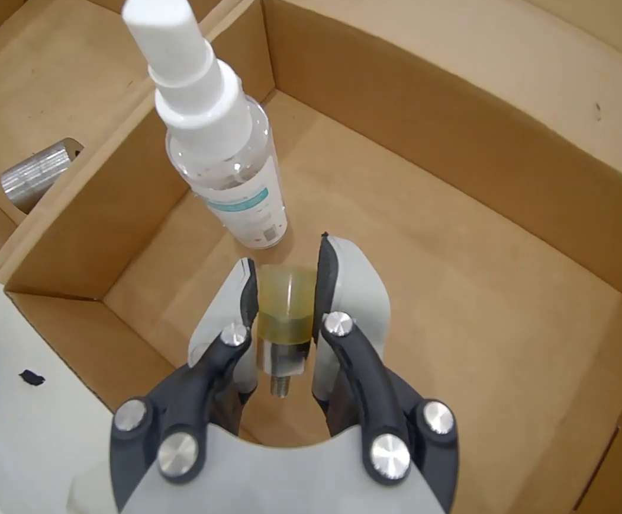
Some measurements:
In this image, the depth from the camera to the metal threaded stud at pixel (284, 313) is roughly 4.5 in.
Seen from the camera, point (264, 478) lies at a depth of 2.1 in.
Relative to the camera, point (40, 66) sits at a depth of 9.2 in.
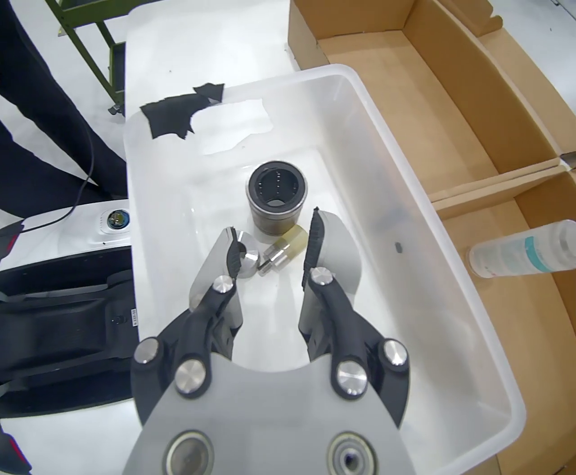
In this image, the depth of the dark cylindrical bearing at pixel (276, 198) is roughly 9.0 in.
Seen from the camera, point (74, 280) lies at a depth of 21.2 in.
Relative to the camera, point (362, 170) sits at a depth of 8.2 in.
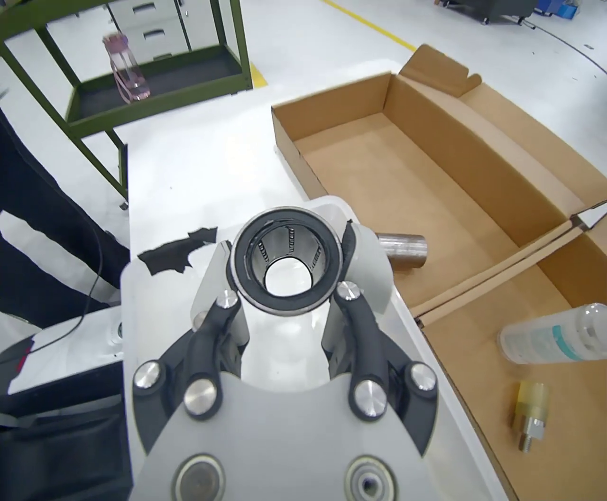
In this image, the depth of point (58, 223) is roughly 22.6 in.
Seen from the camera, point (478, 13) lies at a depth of 80.6 in.
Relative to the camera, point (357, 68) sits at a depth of 18.9 in.
